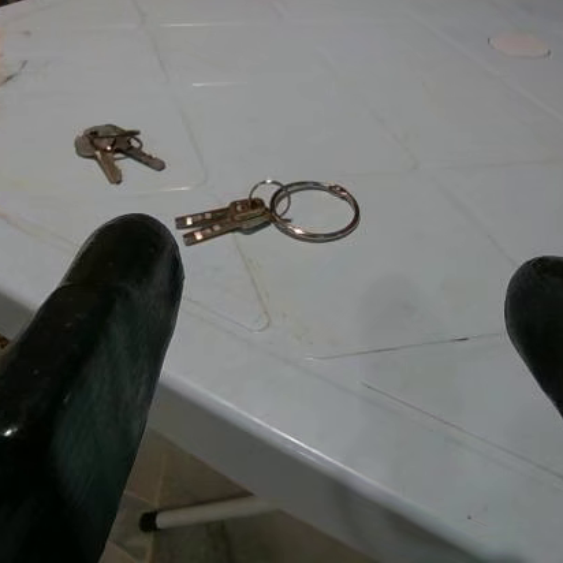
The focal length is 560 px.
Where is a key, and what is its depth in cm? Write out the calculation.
Position in the image: (241, 215)
Opposite edges: (194, 228), (268, 209)
Size in the image = √((268 - 194)² + (228 - 209)²) = 76 px
Real size ≈ 3.4 cm
Depth = focal length · real size / size in the image = 560 · 3.4 / 76 = 25.1 cm
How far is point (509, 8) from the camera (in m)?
0.521
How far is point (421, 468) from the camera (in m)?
0.167
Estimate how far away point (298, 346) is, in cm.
20.0
